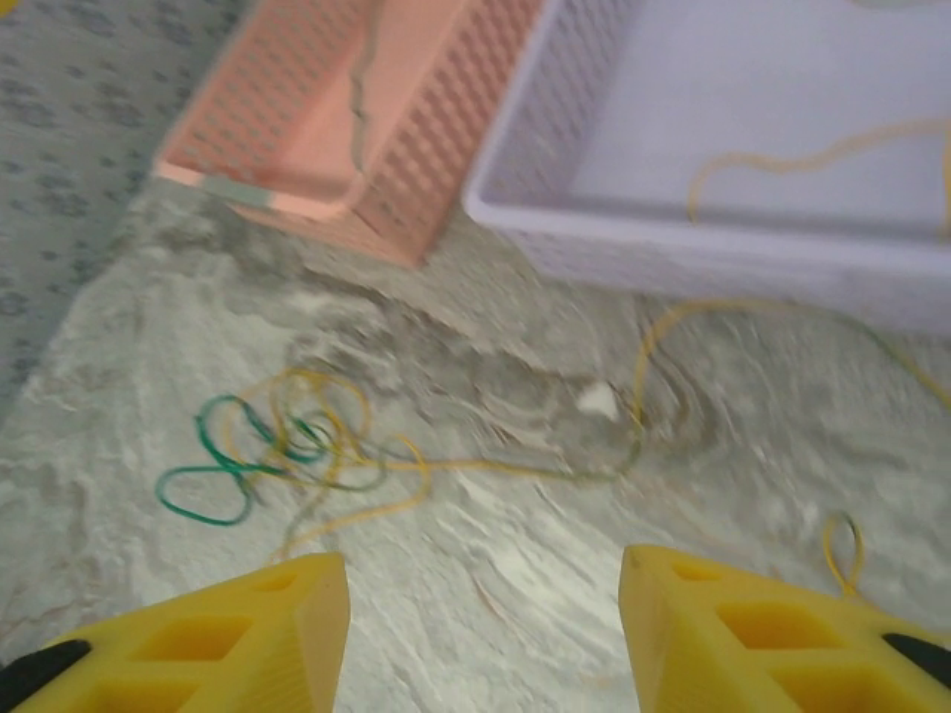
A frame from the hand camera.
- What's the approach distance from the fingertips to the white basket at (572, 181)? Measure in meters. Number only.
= 0.291
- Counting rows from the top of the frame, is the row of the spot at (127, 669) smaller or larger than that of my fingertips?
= larger
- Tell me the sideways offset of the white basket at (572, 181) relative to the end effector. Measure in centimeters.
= 5.7 right
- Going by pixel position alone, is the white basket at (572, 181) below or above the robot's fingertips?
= above
